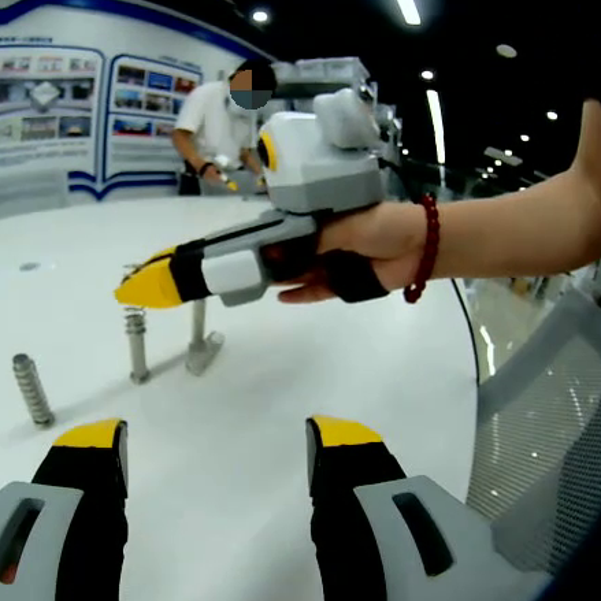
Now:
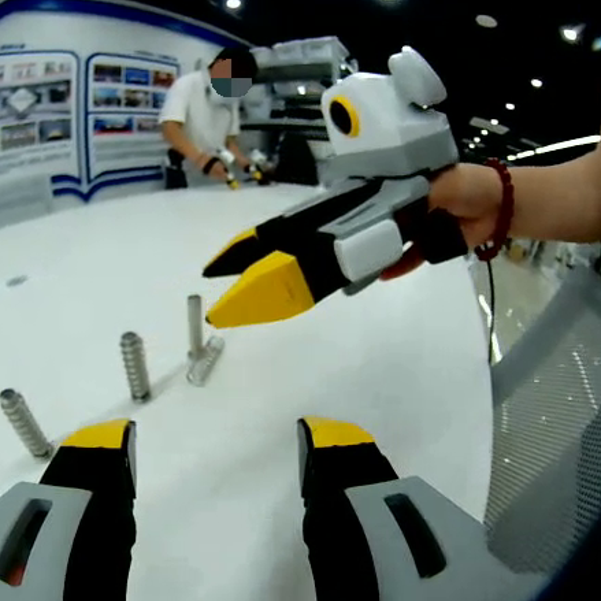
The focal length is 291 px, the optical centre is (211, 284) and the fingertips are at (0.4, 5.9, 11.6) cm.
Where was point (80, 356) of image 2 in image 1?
[85, 337]
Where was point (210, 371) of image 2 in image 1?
[208, 363]
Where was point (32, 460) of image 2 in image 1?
[33, 427]
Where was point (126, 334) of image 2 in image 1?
[132, 316]
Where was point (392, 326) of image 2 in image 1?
[383, 338]
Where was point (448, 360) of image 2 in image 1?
[434, 374]
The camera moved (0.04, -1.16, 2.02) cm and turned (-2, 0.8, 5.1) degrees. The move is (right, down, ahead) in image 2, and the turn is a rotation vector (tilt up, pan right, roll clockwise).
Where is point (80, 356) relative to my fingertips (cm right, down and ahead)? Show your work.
Same point in image 1: (85, 337)
Lens distortion: too large to triangulate
Estimated depth ≈ 24.5 cm
Right of the camera ≈ -12.2 cm
Down from the camera ≈ 6.7 cm
From the fingertips = (right, down, depth) - fingertips = (-12.2, 6.7, 24.5) - (0.4, 5.9, 11.6) = (-12.6, 0.8, 12.9) cm
Between the fingers? no
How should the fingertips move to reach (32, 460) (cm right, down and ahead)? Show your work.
Same point in image 1: (33, 427)
Lens distortion: too large to triangulate
Estimated depth ≈ 14.1 cm
Right of the camera ≈ -12.0 cm
Down from the camera ≈ 11.8 cm
From the fingertips = (right, down, depth) - fingertips = (-12.0, 11.8, 14.1) - (0.4, 5.9, 11.6) = (-12.4, 5.9, 2.5) cm
Between the fingers? no
